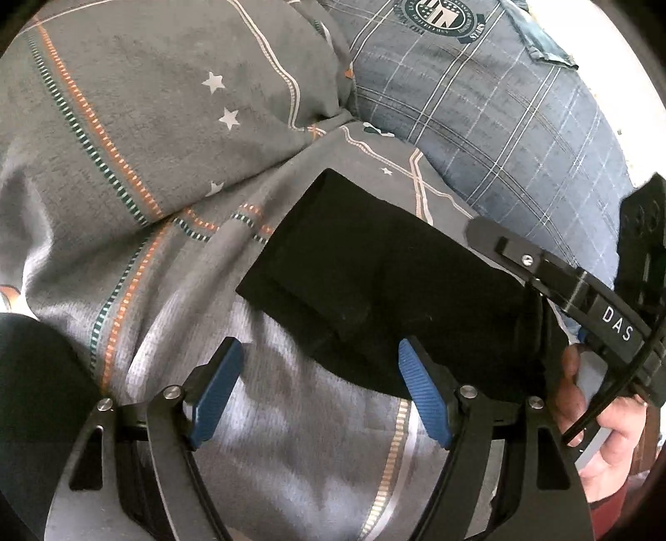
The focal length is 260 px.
**Find the distance between pixel (191, 388) and the camera. Give it in centimetres.**
7.2

**Is pixel (172, 426) set back farther from the camera than pixel (391, 300)?**
nope

**Which object has the greater depth, pixel (202, 182) or pixel (115, 355)?**
pixel (202, 182)

**Of pixel (432, 308) and pixel (485, 233), which is a longer way from the camera?**
pixel (432, 308)

